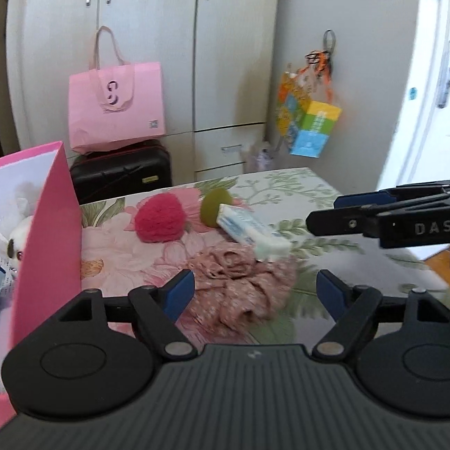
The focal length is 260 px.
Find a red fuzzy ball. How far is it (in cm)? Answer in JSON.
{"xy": [160, 221], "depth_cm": 26.7}
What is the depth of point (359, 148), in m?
0.693
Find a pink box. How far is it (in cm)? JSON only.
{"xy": [48, 280], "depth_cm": 13.2}
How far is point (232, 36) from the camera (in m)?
0.824
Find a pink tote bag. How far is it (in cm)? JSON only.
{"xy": [116, 105], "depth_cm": 66.8}
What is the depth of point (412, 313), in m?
0.069
